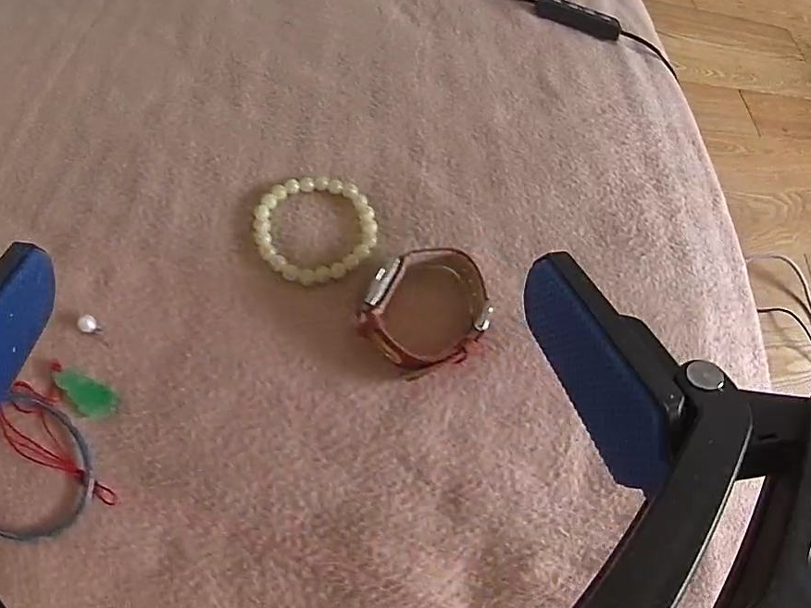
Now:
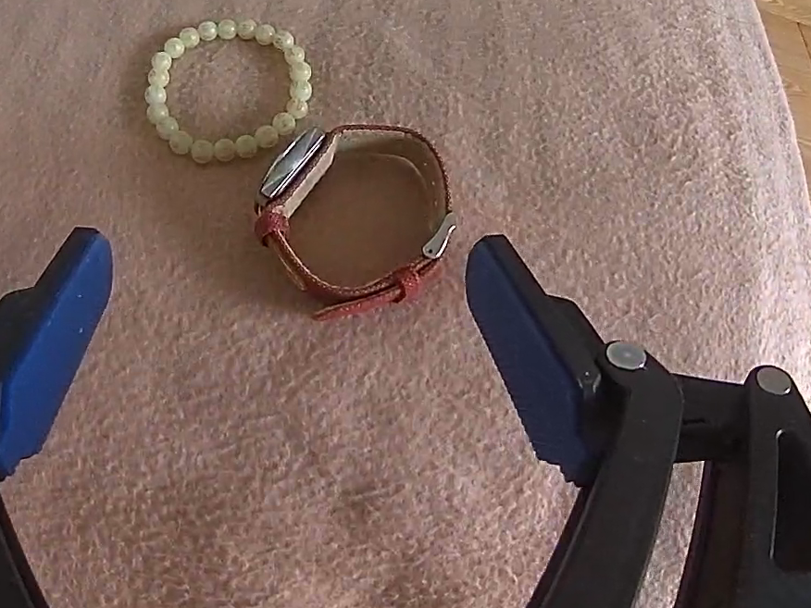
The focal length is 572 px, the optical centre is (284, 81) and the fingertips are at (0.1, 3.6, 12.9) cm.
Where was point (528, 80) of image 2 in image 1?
[524, 202]
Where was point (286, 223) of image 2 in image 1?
[383, 320]
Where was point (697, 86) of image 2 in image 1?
[645, 186]
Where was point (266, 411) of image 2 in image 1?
[383, 447]
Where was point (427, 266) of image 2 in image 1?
[478, 336]
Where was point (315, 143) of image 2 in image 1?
[394, 265]
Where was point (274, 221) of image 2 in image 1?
[377, 320]
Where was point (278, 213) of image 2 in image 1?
[377, 314]
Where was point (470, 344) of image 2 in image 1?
[510, 383]
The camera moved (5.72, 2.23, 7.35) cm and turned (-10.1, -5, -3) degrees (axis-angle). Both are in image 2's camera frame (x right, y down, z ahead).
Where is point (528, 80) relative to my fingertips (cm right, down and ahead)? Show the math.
Match in image 1: (524, 202)
Lens distortion: too large to triangulate
Estimated depth ≈ 20.3 cm
Right of the camera ≈ 9.3 cm
Down from the camera ≈ 0.0 cm
Offset = (right, down, depth) − fingertips = (9.3, 0.0, 20.3) − (0.1, 3.6, 12.9) = (9.2, -3.6, 7.4) cm
Would the fingertips close on that exact spot? no
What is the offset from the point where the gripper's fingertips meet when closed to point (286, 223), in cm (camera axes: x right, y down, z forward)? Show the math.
Match in image 1: (383, 320)
Lens distortion: noticeable, but triangulation still works here
With the camera's turn undone = (383, 320) rotated by (10.1, 5, 3) degrees = (419, 218)
Shift in x = 419 − 286 = 133 px
Pixels from centre = 419 − 284 = 135 px
Depth = (focal length × move right − pixels from centre × move ahead) / shift = (572 × 5.72 − 135 × 7.35) / 133 = (3271.84 − 992.25) / 133 = 2279.59 / 133 = 17.1 cm
Right of the camera = (x − centre x) × depth / focal length = (286 − 284) × 17.1 / 572 = 0.1 cm
Down from the camera = (y − centre y) × depth / focal length = (223 − 81) × 17.1 / 572 = 4.2 cm
Offset = (right, down, depth) − fingertips = (0.1, 4.2, 17.1) − (0.1, 3.6, 12.9) = (0.0, 0.6, 4.2) cm
Would the fingertips close on that exact spot? no
